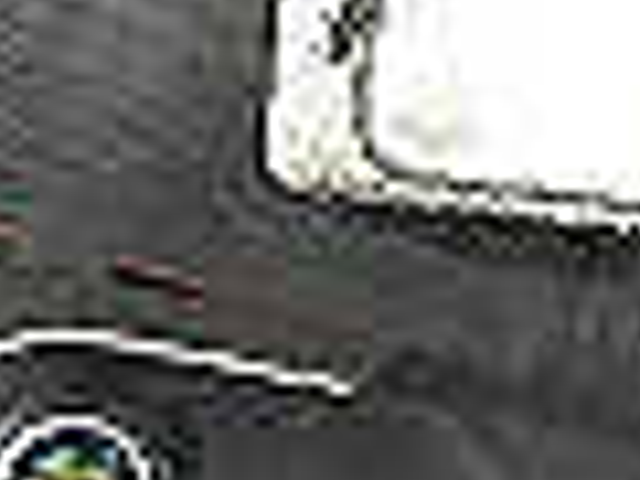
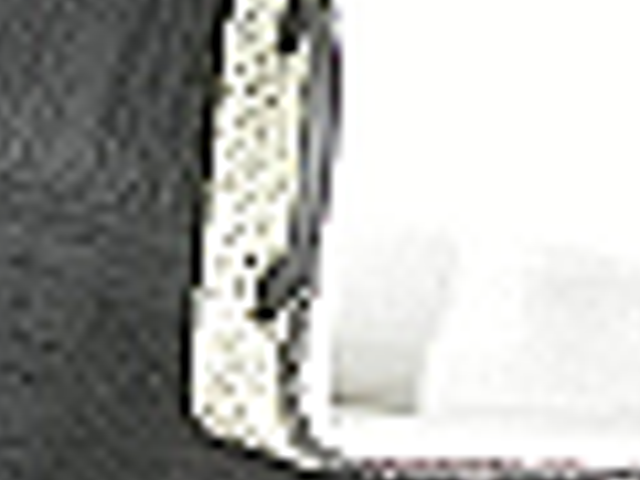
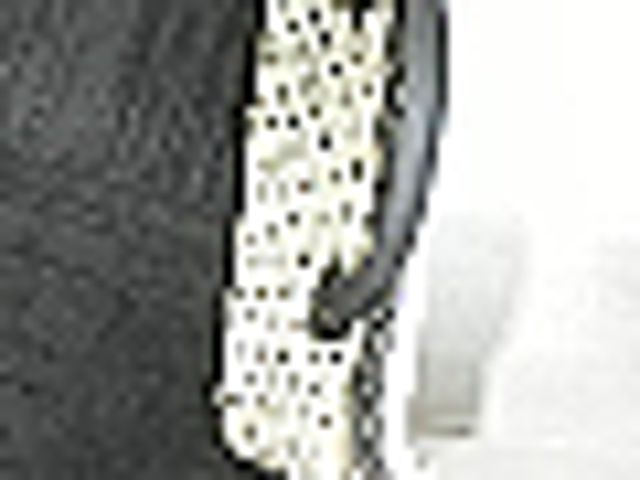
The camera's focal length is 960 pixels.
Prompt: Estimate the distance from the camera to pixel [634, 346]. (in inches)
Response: about 22.0 inches

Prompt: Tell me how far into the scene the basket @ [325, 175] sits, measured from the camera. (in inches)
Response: about 15.7 inches

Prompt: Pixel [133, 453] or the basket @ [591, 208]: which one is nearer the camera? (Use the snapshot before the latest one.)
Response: pixel [133, 453]

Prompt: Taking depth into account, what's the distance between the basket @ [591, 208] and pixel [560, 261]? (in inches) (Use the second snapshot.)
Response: about 1.9 inches

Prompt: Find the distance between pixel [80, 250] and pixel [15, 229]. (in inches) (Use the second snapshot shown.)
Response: about 1.4 inches

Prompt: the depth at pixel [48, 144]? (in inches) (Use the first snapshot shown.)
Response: about 24.1 inches

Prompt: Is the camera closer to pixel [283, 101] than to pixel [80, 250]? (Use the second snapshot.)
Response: yes

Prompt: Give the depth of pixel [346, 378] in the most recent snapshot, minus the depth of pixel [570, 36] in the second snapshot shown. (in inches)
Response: -10.0 inches

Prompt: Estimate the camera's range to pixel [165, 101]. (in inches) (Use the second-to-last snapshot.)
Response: about 23.0 inches

